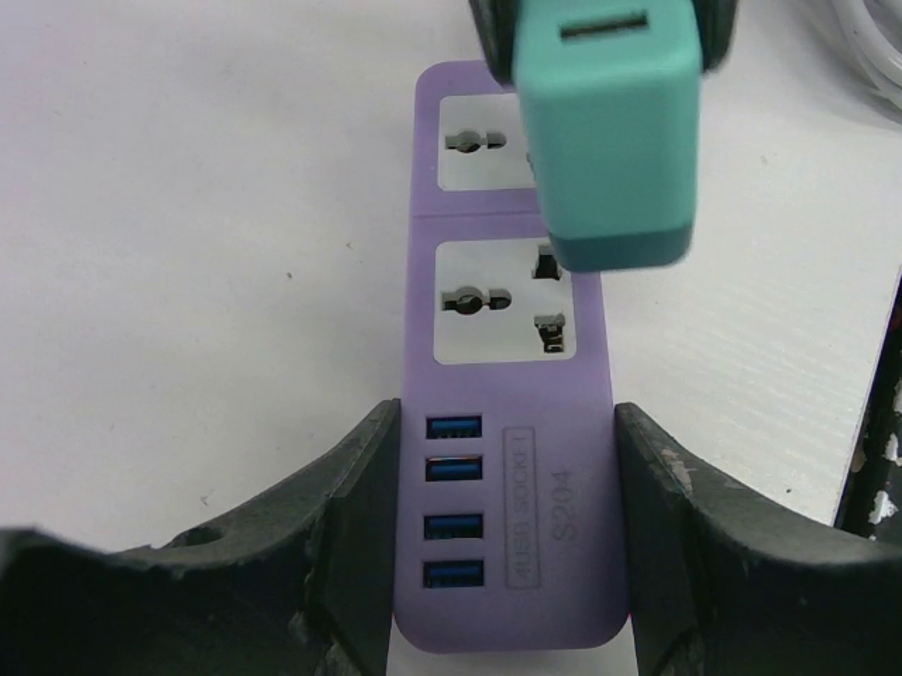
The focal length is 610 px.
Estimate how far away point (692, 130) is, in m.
0.088
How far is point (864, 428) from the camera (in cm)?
16.7
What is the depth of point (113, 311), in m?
0.187
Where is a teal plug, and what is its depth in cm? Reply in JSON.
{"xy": [608, 52], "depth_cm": 8.1}
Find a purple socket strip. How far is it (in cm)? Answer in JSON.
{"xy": [508, 556], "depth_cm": 12.4}
